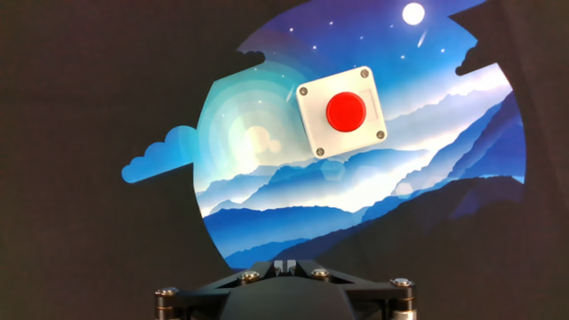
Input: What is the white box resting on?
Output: The printed mountain picture
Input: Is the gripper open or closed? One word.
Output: Closed
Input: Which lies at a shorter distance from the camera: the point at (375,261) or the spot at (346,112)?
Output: The spot at (346,112)
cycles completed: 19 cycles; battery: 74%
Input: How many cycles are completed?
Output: 19 cycles have been completed.
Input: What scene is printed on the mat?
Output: Mountains under a starry night sky
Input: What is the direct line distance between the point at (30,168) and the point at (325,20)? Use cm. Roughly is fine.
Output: About 35 centimeters
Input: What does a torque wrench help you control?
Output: How tightly a fastener is turned
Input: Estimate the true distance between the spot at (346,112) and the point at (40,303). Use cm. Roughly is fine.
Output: About 39 centimeters
